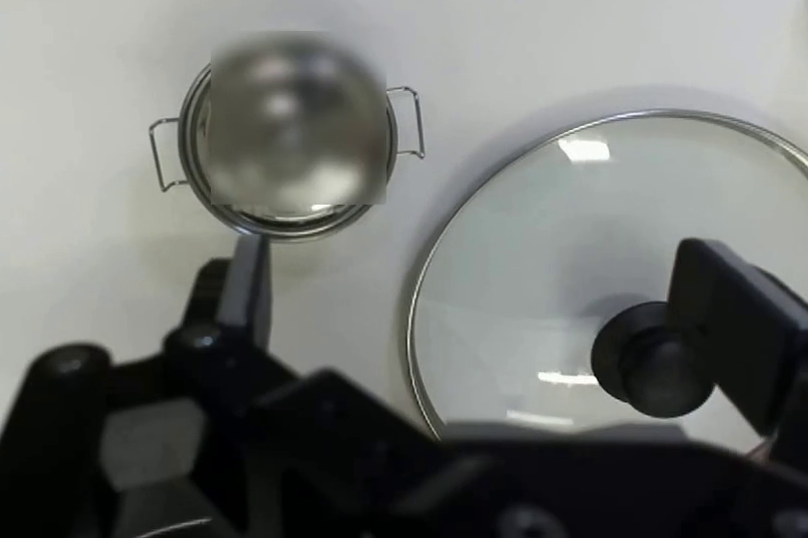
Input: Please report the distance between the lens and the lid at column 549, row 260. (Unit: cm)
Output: 38.5 centimetres
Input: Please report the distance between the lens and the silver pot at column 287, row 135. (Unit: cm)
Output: 33.5 centimetres
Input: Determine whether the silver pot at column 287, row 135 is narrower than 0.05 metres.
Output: nope
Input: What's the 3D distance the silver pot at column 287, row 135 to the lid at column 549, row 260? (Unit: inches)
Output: 6.2 inches
